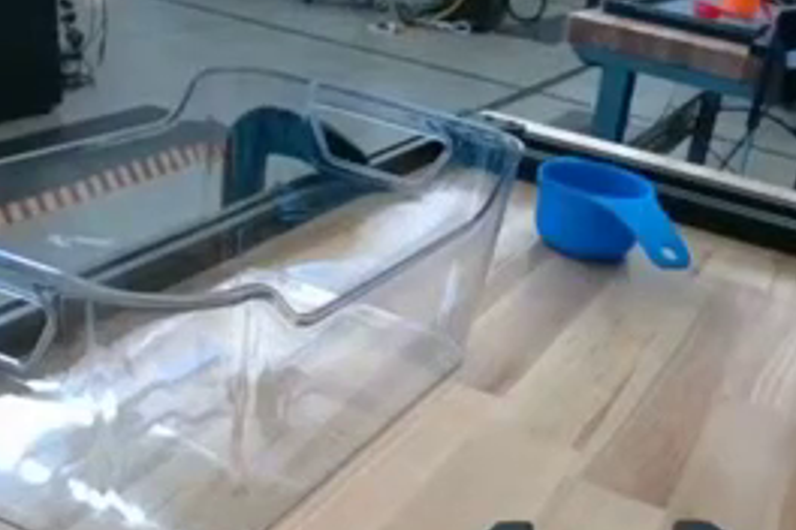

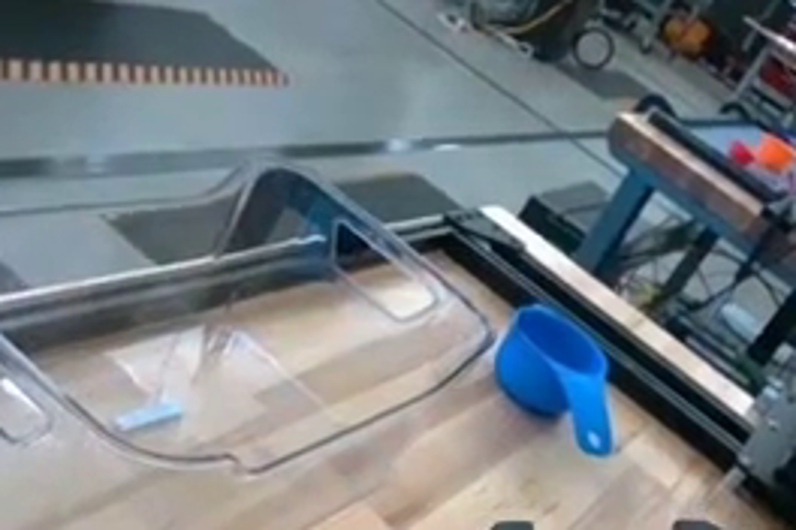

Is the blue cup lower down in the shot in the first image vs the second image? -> No.
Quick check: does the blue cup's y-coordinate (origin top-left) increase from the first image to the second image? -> Yes.
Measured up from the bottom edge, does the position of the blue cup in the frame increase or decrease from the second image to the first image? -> Increase.
